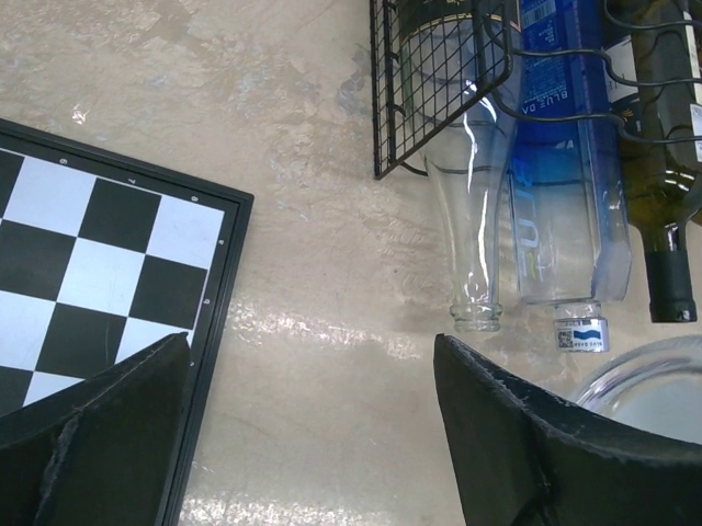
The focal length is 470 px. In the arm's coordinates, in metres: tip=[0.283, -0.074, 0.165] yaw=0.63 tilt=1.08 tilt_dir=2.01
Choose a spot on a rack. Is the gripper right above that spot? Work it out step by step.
Rack: pixel (405, 132)
Going straight down, the gripper lands at: (234, 352)
Offset right in the picture ≈ 0.096 m
Offset up in the picture ≈ 0.144 m
Picture right, in the arm's axes = (cos(yaw), sin(yaw)) = (cos(0.63), sin(0.63)) = (0.808, 0.589)
Picture up, in the arm's axes = (-sin(yaw), cos(yaw)) = (-0.589, 0.808)
Move = offset right × picture right + offset up × picture up = 0.096 × (0.808, 0.589) + 0.144 × (-0.589, 0.808) = (-0.007, 0.173) m
Goal = tip + move = (0.283, -0.074) + (-0.007, 0.173) = (0.276, 0.099) m
Length of the move = √((-0.007)² + 0.173²) = 0.173 m
Lined up (within 0.02 m)? 0.173 ≥ 0.02, so no
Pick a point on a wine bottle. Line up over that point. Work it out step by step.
Wine bottle: pixel (653, 54)
Going straight down, the gripper lands at: (234, 352)
Offset right in the picture ≈ 0.296 m
Offset up in the picture ≈ 0.231 m
Picture right, in the arm's axes = (cos(yaw), sin(yaw)) = (cos(0.63), sin(0.63)) = (0.808, 0.589)
Picture up, in the arm's axes = (-sin(yaw), cos(yaw)) = (-0.589, 0.808)
Move = offset right × picture right + offset up × picture up = 0.296 × (0.808, 0.589) + 0.231 × (-0.589, 0.808) = (0.103, 0.361) m
Goal = tip + move = (0.283, -0.074) + (0.103, 0.361) = (0.386, 0.287) m
Length of the move = √(0.103² + 0.361²) = 0.375 m
Lined up before the move (within 0.02 m)? 0.375 ≥ 0.02, so no
